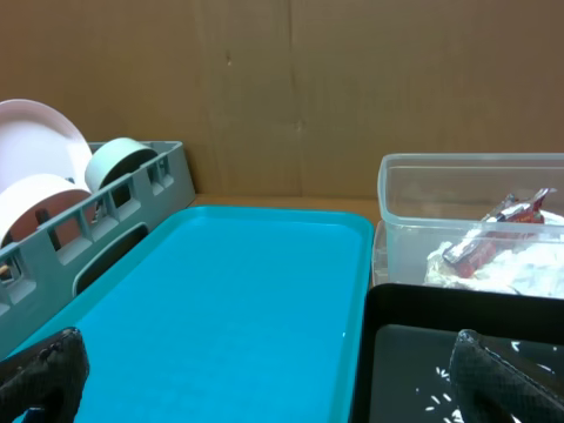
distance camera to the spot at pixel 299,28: 0.542 m.
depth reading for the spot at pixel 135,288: 0.442 m.
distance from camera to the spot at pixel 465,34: 0.494 m.
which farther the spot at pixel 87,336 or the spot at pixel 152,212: The spot at pixel 152,212.
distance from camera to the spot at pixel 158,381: 0.317 m.
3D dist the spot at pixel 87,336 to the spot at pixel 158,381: 0.107 m.
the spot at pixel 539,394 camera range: 0.067 m.
